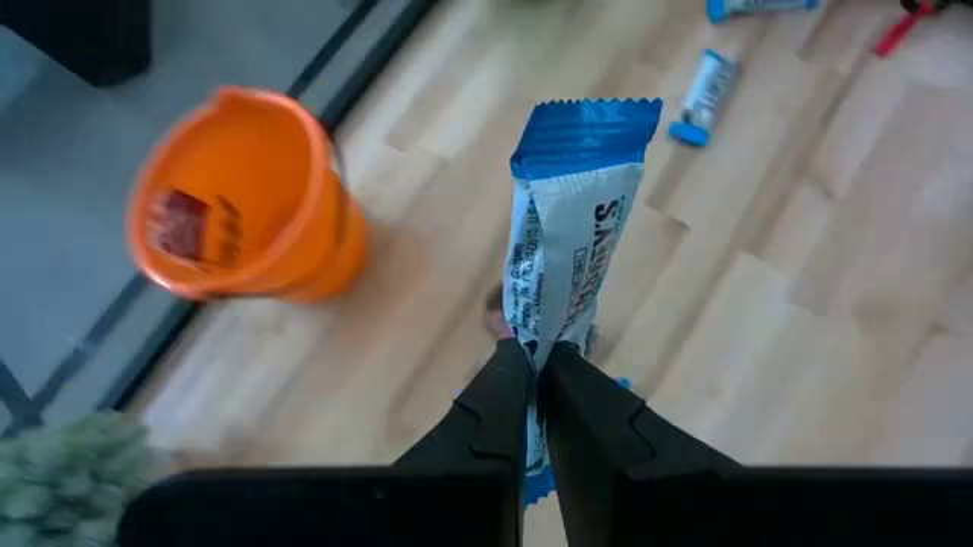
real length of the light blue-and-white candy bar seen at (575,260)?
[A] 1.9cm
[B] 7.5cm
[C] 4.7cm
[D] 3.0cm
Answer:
C
